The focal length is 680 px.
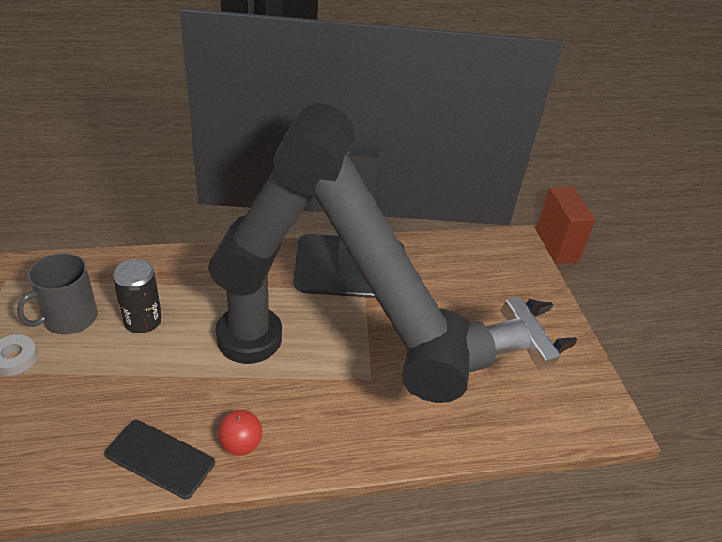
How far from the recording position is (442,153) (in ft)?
3.863

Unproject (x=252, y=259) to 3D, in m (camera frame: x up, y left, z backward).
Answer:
(0.017, 0.161, -1.008)

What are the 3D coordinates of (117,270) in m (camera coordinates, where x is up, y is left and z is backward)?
(0.002, 0.402, -1.127)

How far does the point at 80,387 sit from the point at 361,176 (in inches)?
22.79

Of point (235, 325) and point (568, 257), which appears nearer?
point (235, 325)

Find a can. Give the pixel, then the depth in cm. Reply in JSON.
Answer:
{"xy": [137, 296], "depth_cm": 112.4}

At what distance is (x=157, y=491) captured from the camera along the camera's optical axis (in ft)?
3.206

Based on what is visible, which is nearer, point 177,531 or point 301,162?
point 301,162

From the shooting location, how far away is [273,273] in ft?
4.362

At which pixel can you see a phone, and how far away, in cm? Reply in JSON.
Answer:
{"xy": [161, 458], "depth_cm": 100.7}

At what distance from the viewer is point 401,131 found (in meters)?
1.147

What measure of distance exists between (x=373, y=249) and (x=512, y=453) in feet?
1.411

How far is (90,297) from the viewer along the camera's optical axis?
117.1 centimetres

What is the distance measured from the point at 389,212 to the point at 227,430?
0.499 m

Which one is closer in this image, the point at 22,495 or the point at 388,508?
the point at 22,495

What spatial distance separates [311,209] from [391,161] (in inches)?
7.07

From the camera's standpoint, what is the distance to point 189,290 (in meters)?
1.276

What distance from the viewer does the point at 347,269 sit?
1325 mm

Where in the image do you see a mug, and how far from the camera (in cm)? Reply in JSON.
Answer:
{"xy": [62, 302], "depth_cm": 112.4}

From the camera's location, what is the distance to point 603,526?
1964 mm
